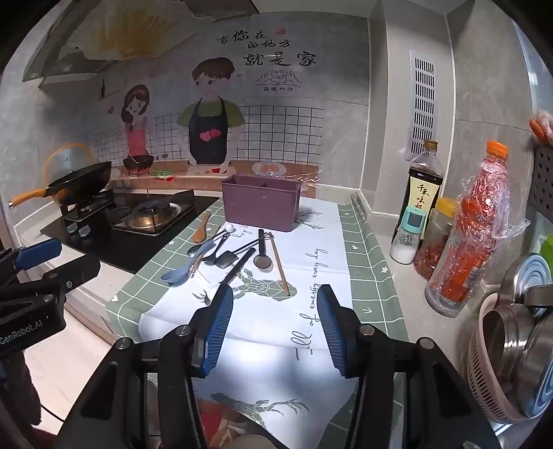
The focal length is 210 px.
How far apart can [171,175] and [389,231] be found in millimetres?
820

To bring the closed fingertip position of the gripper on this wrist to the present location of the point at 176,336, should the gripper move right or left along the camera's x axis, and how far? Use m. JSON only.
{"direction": "left", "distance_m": 0.040}

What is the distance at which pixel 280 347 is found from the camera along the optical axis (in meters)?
0.223

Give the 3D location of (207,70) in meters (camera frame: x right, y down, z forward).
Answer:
(-0.240, -0.581, 0.560)

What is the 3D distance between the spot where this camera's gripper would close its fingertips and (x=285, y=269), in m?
0.258

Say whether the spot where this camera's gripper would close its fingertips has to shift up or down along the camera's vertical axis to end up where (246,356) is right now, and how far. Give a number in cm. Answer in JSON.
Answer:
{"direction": "down", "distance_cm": 10.3}

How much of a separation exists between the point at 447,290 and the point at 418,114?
39.6 centimetres

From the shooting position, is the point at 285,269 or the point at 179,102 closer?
the point at 285,269

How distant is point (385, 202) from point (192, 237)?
0.481 metres

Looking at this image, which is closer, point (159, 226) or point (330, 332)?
point (330, 332)

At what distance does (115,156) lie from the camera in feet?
2.586

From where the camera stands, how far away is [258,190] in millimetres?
474

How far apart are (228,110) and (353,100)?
414 millimetres

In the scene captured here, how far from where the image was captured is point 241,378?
205 mm

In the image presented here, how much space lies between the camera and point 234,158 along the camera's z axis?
70.9 cm

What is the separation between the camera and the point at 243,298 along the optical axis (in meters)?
0.319

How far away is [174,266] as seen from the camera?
14.83 inches

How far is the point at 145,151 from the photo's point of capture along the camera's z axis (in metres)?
0.752

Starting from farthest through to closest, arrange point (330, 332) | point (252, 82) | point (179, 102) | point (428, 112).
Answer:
point (179, 102) → point (252, 82) → point (428, 112) → point (330, 332)

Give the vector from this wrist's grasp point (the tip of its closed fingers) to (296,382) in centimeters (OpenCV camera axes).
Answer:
(2.2, 12.9, 6.7)

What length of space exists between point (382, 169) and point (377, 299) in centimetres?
31.3

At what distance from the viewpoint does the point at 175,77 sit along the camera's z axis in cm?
58.1

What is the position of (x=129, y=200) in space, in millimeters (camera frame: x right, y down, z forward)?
(-584, -137, 695)

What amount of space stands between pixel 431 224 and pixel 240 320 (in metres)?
0.394

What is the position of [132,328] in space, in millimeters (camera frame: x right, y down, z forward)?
(-216, 142, 244)

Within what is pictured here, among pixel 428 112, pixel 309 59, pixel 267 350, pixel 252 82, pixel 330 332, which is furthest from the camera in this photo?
pixel 252 82

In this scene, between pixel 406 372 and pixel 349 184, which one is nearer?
pixel 406 372
